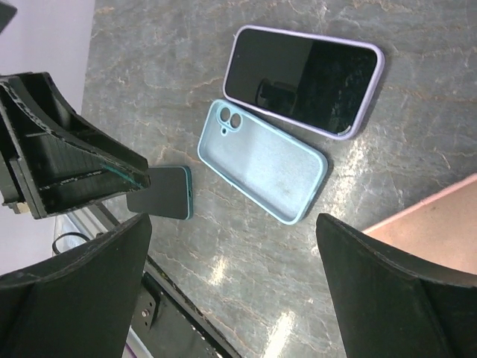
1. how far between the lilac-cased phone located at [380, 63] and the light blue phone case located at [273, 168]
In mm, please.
approx. 130 mm
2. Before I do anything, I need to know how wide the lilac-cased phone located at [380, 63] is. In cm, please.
approx. 7.6 cm
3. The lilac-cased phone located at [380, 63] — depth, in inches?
approx. 8.4 in
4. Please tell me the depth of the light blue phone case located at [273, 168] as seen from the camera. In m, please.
approx. 0.294 m
